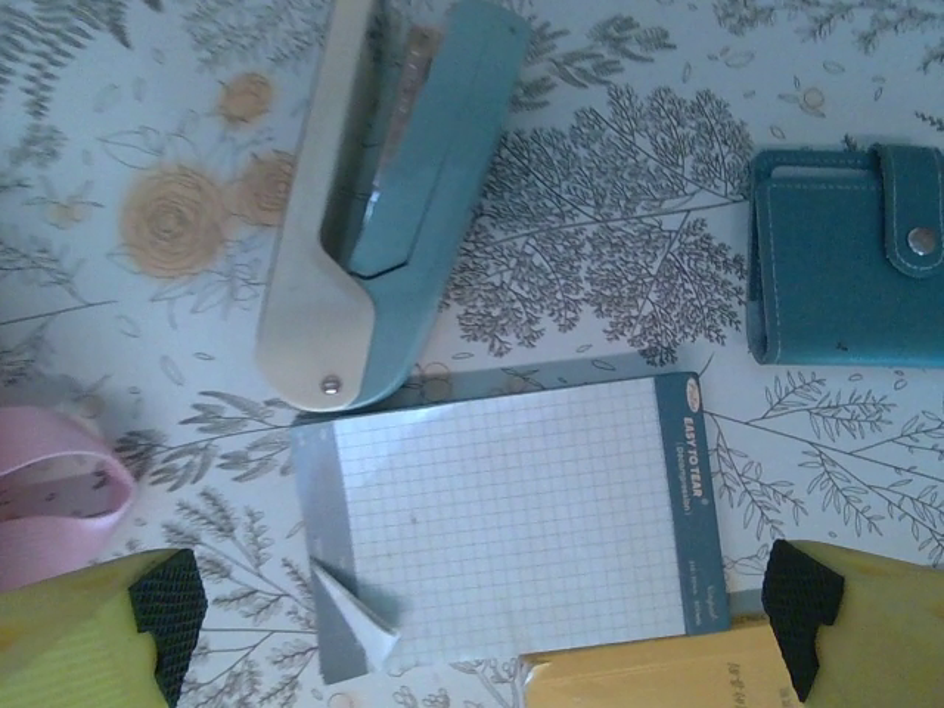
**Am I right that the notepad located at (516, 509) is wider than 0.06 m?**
yes

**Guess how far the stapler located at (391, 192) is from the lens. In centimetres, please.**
18.5 cm

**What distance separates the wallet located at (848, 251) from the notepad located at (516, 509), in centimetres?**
14.9 cm

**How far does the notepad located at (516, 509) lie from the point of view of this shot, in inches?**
8.1 in

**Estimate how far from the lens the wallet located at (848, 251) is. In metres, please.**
0.201 m

